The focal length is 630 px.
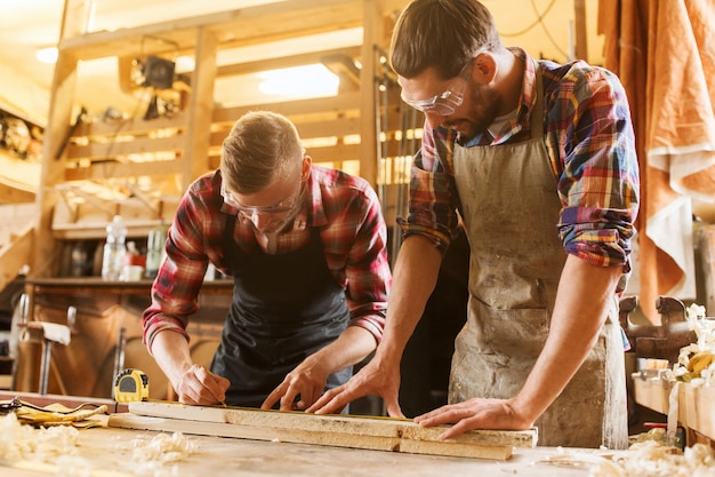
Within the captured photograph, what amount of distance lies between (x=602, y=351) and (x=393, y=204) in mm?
2134

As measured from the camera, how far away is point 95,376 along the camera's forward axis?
13.8ft

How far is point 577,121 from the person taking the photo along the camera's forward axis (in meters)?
1.40

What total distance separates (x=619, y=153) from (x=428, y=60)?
44 cm

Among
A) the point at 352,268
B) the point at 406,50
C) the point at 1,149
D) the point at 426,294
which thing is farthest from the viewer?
the point at 1,149

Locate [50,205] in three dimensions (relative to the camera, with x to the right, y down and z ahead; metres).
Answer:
(-2.22, -0.24, 4.57)

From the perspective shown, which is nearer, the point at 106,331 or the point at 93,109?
the point at 106,331

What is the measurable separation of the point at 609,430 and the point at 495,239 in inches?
21.3

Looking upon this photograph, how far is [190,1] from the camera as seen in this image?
5.12 m

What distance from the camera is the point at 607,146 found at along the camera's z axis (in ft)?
4.27

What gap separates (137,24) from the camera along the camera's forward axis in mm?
5547

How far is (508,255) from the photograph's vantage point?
5.43 ft

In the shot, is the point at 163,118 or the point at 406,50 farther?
the point at 163,118

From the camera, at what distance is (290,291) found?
2090 millimetres

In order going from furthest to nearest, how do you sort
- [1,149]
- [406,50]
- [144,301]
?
[1,149] > [144,301] > [406,50]

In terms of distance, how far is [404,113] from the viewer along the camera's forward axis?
3561 millimetres

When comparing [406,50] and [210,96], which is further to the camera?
[210,96]

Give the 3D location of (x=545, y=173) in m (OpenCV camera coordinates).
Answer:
(0.46, -0.16, 1.55)

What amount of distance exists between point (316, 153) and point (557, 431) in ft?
8.48

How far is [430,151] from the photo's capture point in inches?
69.1

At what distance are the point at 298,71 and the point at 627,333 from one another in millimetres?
3848

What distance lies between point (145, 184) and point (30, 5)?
194cm

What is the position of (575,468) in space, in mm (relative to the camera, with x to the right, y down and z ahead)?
(378, 398, 1097)
